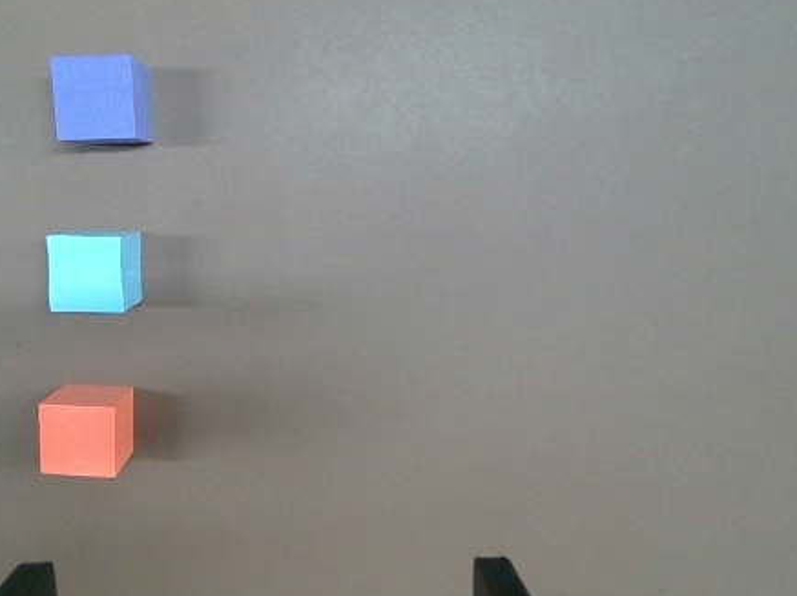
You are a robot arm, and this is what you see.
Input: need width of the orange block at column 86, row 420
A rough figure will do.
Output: 7 cm
